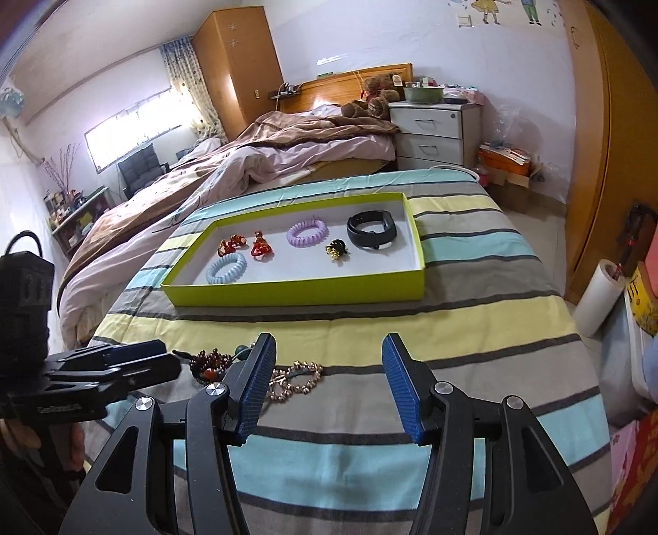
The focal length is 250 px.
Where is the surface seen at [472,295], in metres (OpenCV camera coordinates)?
(0.125, 0.017, 0.191)

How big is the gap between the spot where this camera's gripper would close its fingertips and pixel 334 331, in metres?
0.071

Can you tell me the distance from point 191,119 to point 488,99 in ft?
9.562

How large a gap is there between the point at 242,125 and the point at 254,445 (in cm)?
264.5

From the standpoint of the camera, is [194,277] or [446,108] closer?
[194,277]

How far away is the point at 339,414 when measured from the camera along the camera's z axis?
0.146 m

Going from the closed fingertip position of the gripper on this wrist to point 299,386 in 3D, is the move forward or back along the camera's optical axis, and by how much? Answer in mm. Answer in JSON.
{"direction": "forward", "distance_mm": 39}

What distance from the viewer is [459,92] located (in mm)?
951

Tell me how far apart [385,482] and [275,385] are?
4.07 inches

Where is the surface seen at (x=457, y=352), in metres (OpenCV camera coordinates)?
(0.094, 0.055, 0.159)

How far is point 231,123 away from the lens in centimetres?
220.1

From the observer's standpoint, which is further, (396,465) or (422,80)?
(422,80)

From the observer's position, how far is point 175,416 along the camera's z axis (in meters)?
0.064

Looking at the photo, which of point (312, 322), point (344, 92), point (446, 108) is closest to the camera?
point (312, 322)

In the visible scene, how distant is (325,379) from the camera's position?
0.169 metres

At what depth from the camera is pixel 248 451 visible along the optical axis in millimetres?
133

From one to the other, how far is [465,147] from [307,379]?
1277mm

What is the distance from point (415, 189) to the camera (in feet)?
1.173

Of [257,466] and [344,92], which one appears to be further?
[344,92]

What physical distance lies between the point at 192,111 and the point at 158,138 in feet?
1.626

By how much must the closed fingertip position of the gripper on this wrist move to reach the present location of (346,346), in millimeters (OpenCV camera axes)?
(13, 17, 58)

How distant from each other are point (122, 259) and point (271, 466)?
75.3 cm

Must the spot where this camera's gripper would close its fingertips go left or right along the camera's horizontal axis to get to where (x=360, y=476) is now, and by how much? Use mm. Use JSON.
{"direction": "right", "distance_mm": 18}

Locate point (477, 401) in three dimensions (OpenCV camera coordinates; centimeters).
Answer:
(5.3, 4.4, 6.9)

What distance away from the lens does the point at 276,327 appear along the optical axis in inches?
8.51

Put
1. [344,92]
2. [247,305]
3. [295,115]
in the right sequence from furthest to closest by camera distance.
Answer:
[295,115] → [344,92] → [247,305]

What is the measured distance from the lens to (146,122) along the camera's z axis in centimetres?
189.9
